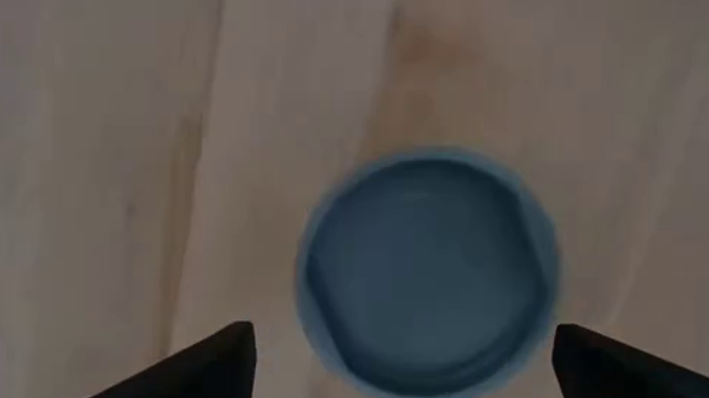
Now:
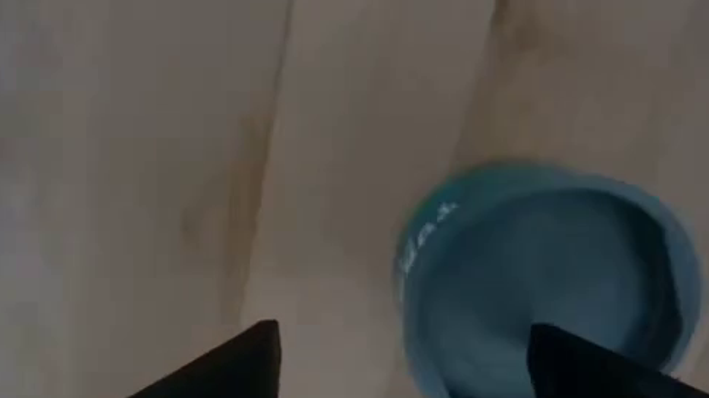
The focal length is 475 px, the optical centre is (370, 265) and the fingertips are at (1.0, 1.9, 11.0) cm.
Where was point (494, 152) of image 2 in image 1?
[393, 149]
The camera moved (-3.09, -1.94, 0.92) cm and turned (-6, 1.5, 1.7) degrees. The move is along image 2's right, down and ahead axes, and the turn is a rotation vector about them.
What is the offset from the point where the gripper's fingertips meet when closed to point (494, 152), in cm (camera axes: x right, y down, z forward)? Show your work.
Same point in image 1: (393, 149)
Lens distortion: small
Corrected for the turn = (393, 149) rotated by (6, -1.5, -1.7) degrees = (377, 94)
Shift in x = 377 − 494 = -117 px
Pixels from centre = 377 − 370 = 7 px
Depth = (focal length × move right − pixels from centre × move ahead) / shift = (475 × (-3.09) − 7 × 0.92) / (-117) = (-1467.75 − 6.44) / (-117) = -1474.19 / (-117) = 12.6 cm
Right of the camera = (x − centre x) × depth / focal length = (494 − 370) × 12.6 / 475 = 3.3 cm
Down from the camera = (y − centre y) × depth / focal length = (152 − 265) × 12.6 / 475 = -3.0 cm
Offset = (right, down, depth) − fingertips = (3.3, -3.0, 12.6) − (1.0, 1.9, 11.0) = (2.3, -4.9, 1.6) cm
Is that point where the fingertips would close? no
